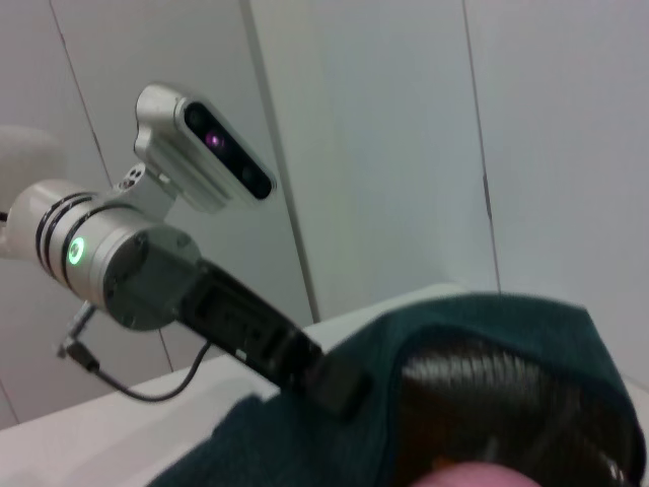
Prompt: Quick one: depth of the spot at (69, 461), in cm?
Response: 55.2 cm

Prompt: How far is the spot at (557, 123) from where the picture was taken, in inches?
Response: 18.1 in

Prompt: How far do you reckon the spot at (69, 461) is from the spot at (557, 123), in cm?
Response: 49.9 cm

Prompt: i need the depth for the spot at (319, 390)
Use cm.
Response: 23.1 cm

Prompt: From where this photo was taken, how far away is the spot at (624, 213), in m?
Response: 0.428 m

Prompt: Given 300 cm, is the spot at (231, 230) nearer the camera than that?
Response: yes

